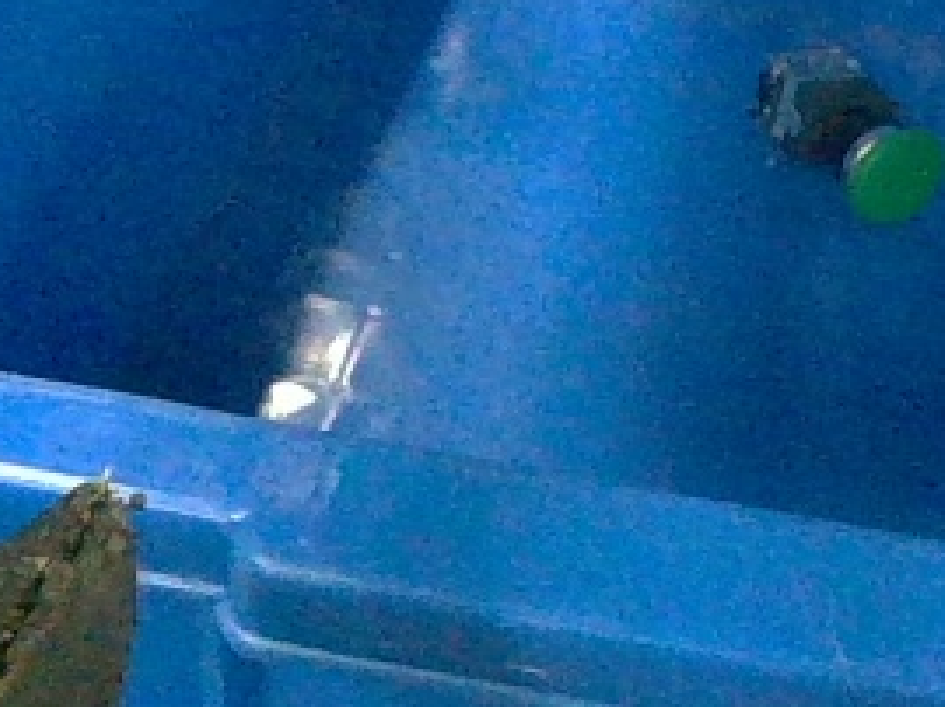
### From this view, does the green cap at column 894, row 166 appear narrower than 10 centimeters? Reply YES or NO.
YES

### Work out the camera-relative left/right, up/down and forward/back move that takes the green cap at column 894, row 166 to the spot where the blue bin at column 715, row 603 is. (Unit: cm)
left 9.5 centimeters, down 6.2 centimeters, back 34.6 centimeters

